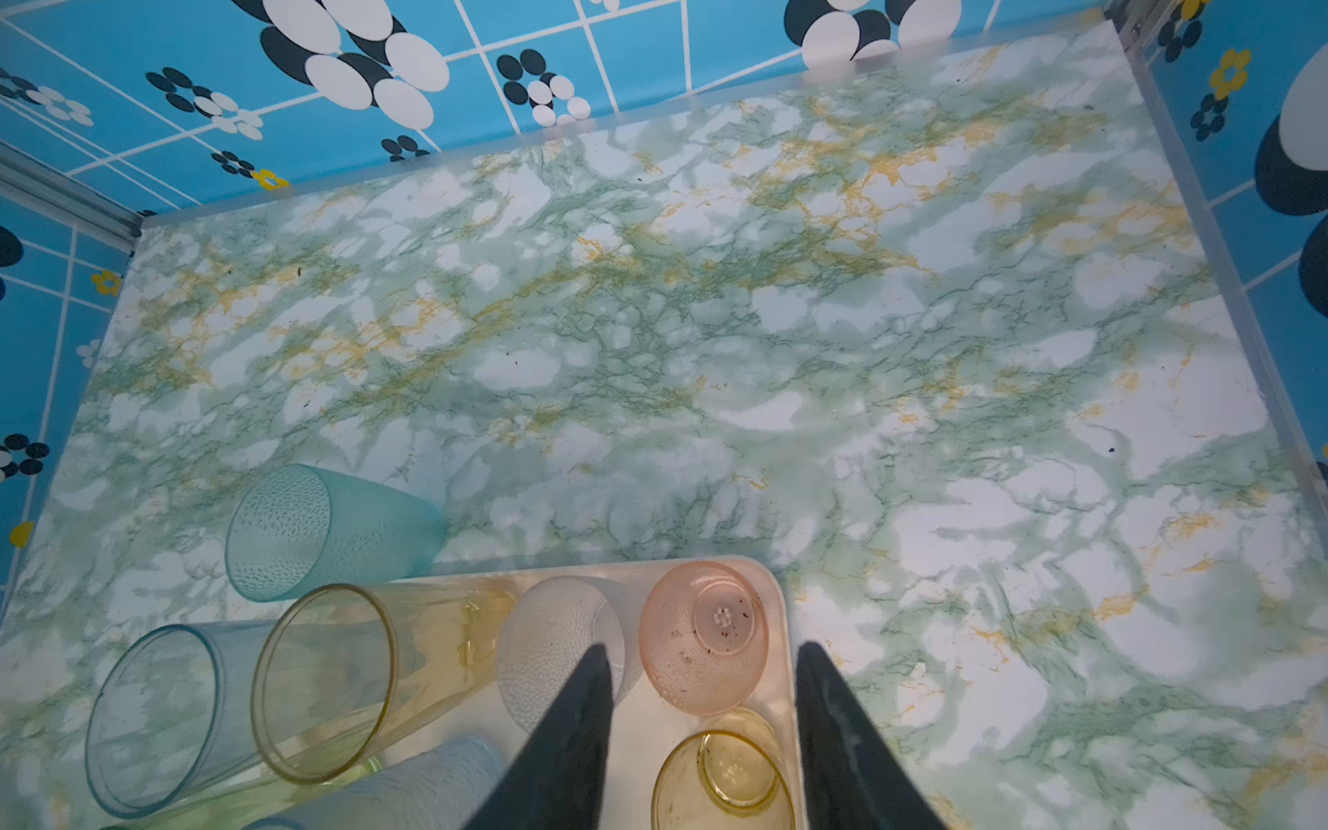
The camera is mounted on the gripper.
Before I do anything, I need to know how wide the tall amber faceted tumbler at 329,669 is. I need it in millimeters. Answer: 82 mm.
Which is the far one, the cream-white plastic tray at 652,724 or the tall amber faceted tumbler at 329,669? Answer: The cream-white plastic tray.
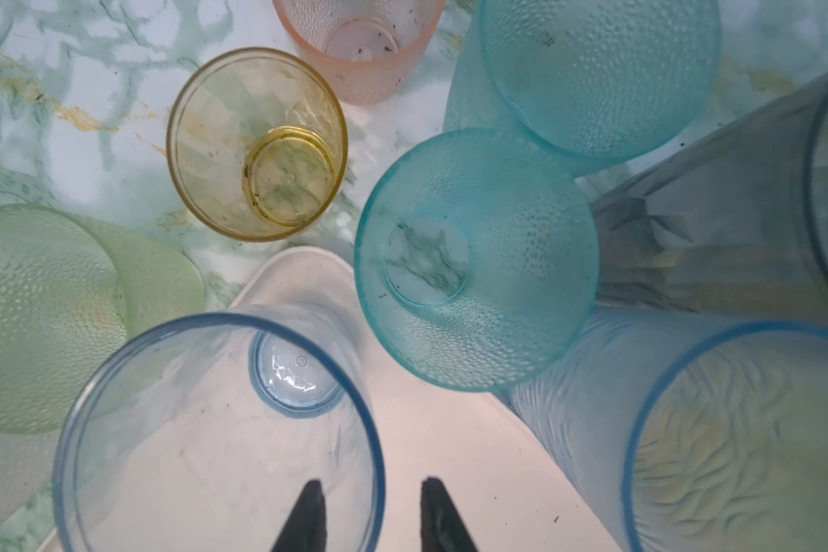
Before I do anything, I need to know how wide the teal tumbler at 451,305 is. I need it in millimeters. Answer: 78 mm.
